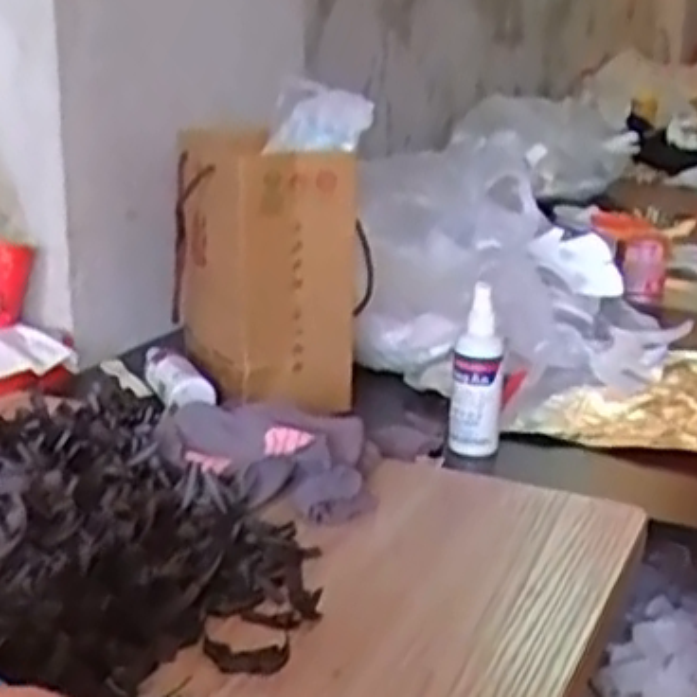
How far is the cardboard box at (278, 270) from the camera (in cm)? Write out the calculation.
Endpoints: (264, 130), (253, 401)
Real size ≈ 23.0 cm
Apparent size = √((264 − 253)² + (401 − 130)²) = 271 px
Focal length ≈ 1120 px
Depth = focal length × real size / apparent size = 1120 × 23.0 / 271 = 95.1 cm
